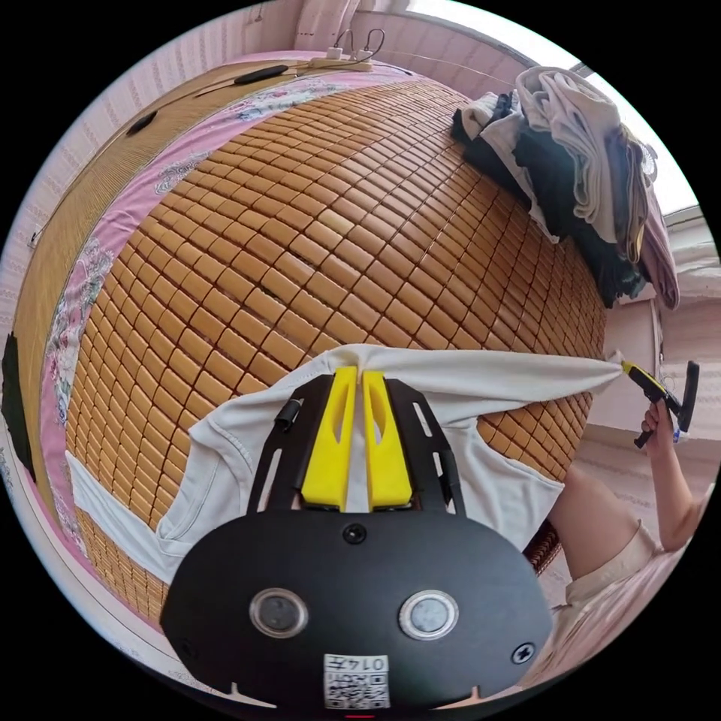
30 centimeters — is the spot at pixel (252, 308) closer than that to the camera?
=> Yes
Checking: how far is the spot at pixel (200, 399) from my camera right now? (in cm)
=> 21.5
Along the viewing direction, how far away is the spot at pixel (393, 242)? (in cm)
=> 26.6
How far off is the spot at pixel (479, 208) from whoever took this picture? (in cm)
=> 30.6
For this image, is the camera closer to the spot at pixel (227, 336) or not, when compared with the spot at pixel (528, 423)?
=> Yes
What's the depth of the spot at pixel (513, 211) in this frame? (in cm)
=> 32.9
